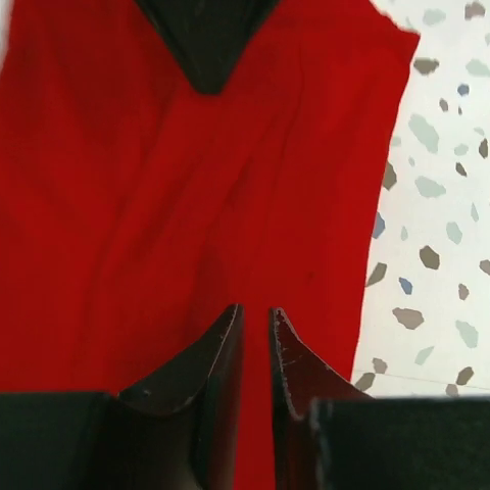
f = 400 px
the red cloth seen at (135, 203) horizontal side vs hand:
left
range to the red cloth seen at (135, 203):
196 millimeters
